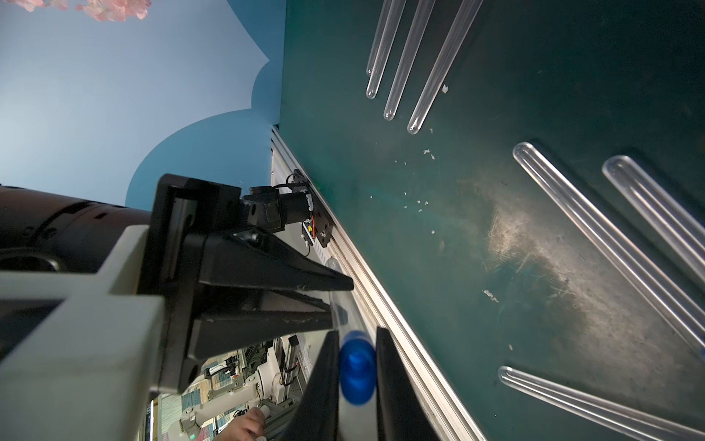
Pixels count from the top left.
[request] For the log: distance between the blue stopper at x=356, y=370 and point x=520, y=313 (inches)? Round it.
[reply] 8 in
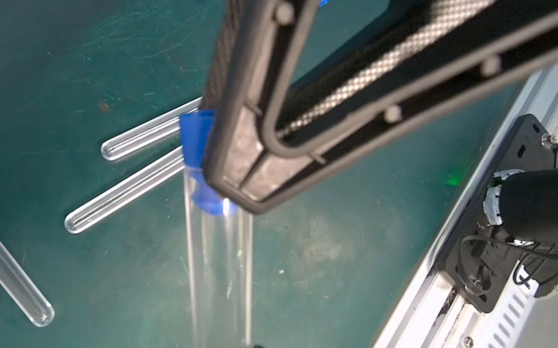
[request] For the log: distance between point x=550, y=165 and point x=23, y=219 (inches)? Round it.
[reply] 20 in
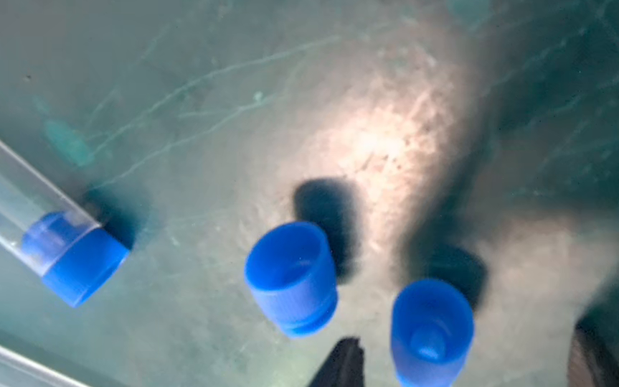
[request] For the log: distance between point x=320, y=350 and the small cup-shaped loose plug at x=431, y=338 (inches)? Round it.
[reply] 2 in
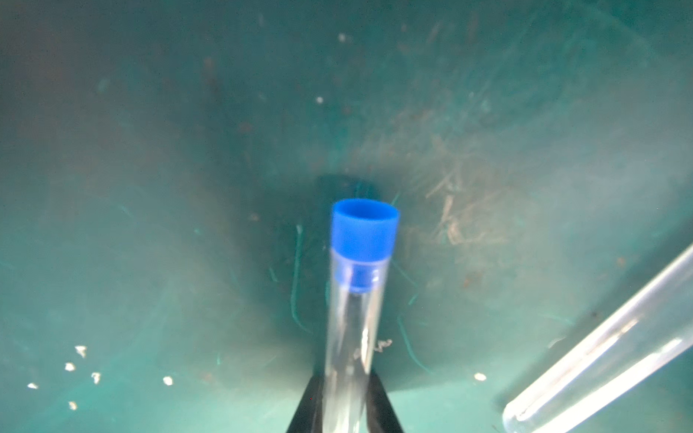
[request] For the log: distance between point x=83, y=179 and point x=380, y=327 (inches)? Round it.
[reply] 4 in
